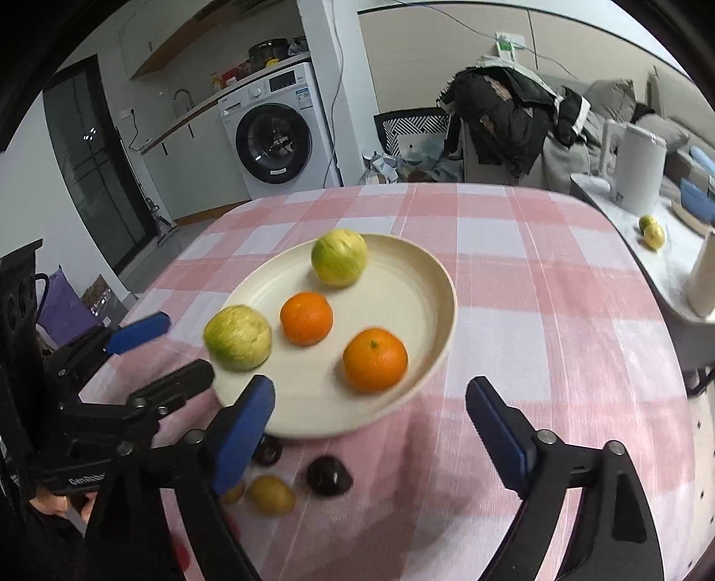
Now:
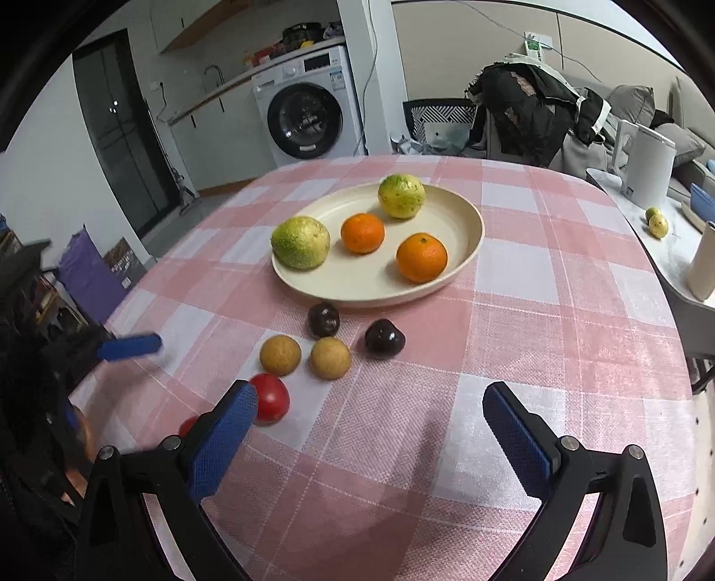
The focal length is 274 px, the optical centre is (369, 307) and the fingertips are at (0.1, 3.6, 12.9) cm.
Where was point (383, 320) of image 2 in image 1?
[326, 458]
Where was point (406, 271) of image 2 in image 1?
[356, 382]
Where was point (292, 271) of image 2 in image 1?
[230, 373]
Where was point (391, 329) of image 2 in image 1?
[335, 469]
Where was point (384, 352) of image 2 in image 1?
[330, 495]
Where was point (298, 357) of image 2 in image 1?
[240, 489]
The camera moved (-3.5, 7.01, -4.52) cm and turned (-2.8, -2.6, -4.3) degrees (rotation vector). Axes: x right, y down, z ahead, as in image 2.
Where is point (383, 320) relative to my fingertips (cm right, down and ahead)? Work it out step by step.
In image 1: (326, 458)
Lens distortion: too large to triangulate
Depth by eye ≈ 19.1 cm
Right of the camera = (x − centre x) × depth / focal length = (383 − 369) × 19.1 / 274 = 1.0 cm
Down from the camera = (y − centre y) × depth / focal length = (320 − 307) × 19.1 / 274 = 0.9 cm
Offset = (right, down, depth) − fingertips = (1.0, 0.9, 19.1) − (0.1, 3.6, 12.9) = (0.9, -2.7, 6.2) cm
Would the fingertips close on that exact spot? no
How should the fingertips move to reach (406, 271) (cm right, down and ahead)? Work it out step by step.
In image 1: (356, 382)
Lens distortion: small
Without the rotation = (356, 382) rotated by (2.8, 2.6, 4.3) degrees = (364, 367)
Parallax in y = 367 − 271 = 96 px
Pixels from centre = 367 − 307 = 60 px
Depth = (focal length × move down − pixels from centre × move ahead) / parallax = (274 × 7.01 − 60 × (-4.52)) / 96 = (1920.74 − (-271.2)) / 96 = 2191.94 / 96 = 22.8 cm
Right of the camera = (x − centre x) × depth / focal length = (406 − 369) × 22.8 / 274 = 3.1 cm
Down from the camera = (y − centre y) × depth / focal length = (271 − 307) × 22.8 / 274 = -3.0 cm
Offset = (right, down, depth) − fingertips = (3.1, -3.0, 22.8) − (0.1, 3.6, 12.9) = (3.0, -6.6, 9.9) cm
Would the fingertips close on that exact spot? no
